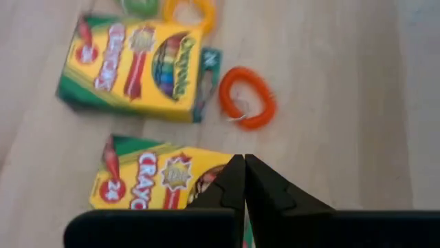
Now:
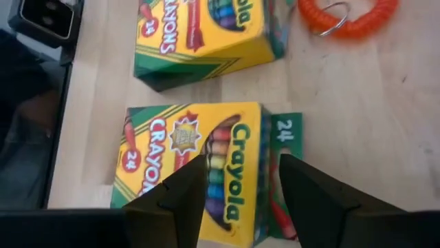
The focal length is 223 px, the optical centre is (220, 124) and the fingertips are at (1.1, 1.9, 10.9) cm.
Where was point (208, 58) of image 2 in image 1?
[142, 110]
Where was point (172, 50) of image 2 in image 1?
[107, 89]
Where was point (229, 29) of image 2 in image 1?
[166, 94]
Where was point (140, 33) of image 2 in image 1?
[74, 55]
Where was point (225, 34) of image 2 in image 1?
[162, 96]
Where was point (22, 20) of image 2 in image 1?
out of view
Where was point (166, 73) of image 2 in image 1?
[94, 106]
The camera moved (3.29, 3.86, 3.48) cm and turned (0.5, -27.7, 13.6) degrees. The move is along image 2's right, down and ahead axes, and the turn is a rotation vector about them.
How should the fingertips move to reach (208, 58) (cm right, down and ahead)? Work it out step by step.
In image 1: (142, 110)
Lens distortion: small
Without the rotation = (142, 110) rotated by (-0.5, 27.7, -13.6) degrees = (251, 118)
Shift in y = 118 - 58 = 60 px
Pixels from centre = 118 - 124 = -6 px
Depth = (focal length × move down - pixels from centre × move ahead) / shift = (223 × 3.86 - (-6) × 3.48) / 60 = (860.78 - (-20.88)) / 60 = 881.66 / 60 = 14.7 cm
Right of the camera = (x - centre x) × depth / focal length = (208 - 220) × 14.7 / 223 = -0.8 cm
Down from the camera = (y - centre y) × depth / focal length = (58 - 124) × 14.7 / 223 = -4.4 cm
From the fingertips = (right, down, depth) - fingertips = (-0.8, -4.4, 14.7) - (1.1, 1.9, 10.9) = (-1.9, -6.3, 3.8) cm
Between the fingers? no
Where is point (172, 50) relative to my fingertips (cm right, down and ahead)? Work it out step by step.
In image 1: (107, 89)
Lens distortion: small
Without the rotation = (107, 89) rotated by (-0.5, 27.7, -13.6) degrees = (218, 107)
Shift in y = 107 - 50 = 57 px
Pixels from centre = 107 - 124 = -17 px
Depth = (focal length × move down - pixels from centre × move ahead) / shift = (223 × 3.86 - (-17) × 3.48) / 57 = (860.78 - (-59.16)) / 57 = 919.94 / 57 = 16.1 cm
Right of the camera = (x - centre x) × depth / focal length = (172 - 220) × 16.1 / 223 = -3.5 cm
Down from the camera = (y - centre y) × depth / focal length = (50 - 124) × 16.1 / 223 = -5.3 cm
From the fingertips = (right, down, depth) - fingertips = (-3.5, -5.3, 16.1) - (1.1, 1.9, 10.9) = (-4.6, -7.2, 5.2) cm
Between the fingers? no
